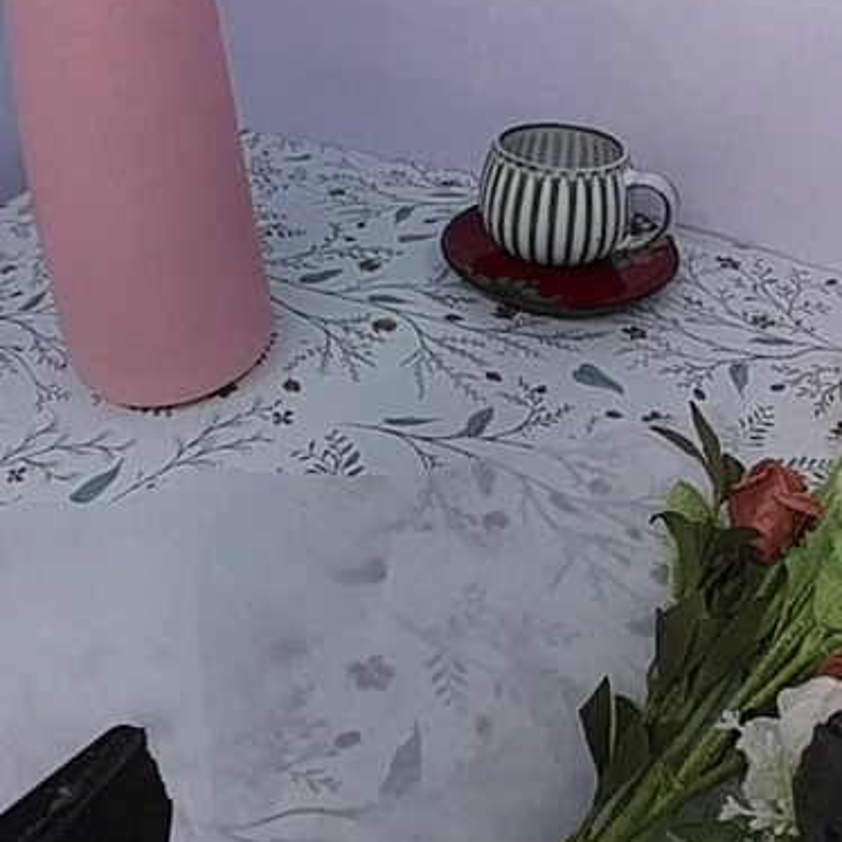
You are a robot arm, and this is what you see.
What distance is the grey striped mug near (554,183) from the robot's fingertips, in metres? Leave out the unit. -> 0.394
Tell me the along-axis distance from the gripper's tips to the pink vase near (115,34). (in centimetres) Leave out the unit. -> 24.8
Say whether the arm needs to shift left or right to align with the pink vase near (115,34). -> left
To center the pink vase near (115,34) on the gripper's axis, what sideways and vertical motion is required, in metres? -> left by 0.149; up by 0.101
